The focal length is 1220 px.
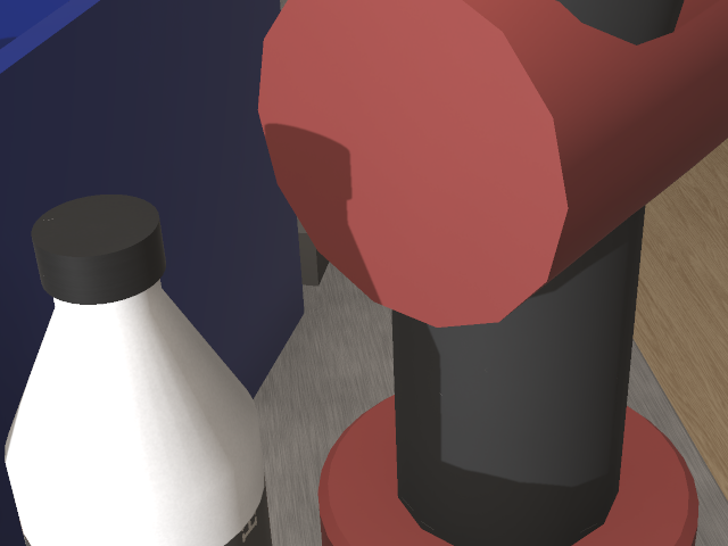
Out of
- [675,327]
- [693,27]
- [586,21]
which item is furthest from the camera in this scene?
[675,327]

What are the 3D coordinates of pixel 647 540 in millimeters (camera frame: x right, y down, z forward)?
(100, 95, 430)

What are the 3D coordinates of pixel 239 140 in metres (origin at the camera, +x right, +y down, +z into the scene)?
(-0.052, -0.056, 0.511)

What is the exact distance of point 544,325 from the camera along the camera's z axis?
37.5 centimetres

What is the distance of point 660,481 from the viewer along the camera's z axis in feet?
1.495

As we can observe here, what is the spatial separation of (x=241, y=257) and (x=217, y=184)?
0.152 feet

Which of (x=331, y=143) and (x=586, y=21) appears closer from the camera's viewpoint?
(x=586, y=21)

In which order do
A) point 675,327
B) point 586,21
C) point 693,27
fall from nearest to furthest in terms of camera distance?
1. point 586,21
2. point 693,27
3. point 675,327

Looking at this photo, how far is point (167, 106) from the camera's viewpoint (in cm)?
44.0

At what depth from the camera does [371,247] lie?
363 mm

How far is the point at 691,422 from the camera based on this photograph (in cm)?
178.9

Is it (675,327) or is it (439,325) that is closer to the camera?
(439,325)

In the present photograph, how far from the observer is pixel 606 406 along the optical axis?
40.7 centimetres

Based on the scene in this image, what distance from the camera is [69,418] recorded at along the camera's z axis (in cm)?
29.3

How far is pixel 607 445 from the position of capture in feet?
1.369

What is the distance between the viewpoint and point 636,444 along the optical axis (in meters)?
0.474

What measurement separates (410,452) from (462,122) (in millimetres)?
151

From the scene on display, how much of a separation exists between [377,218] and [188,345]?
3.12 inches

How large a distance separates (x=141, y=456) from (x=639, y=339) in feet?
5.752

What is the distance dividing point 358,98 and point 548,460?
0.469ft

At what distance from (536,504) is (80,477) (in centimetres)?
17.8

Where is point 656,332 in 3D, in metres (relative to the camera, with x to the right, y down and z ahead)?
(0.478, 0.097, 1.986)
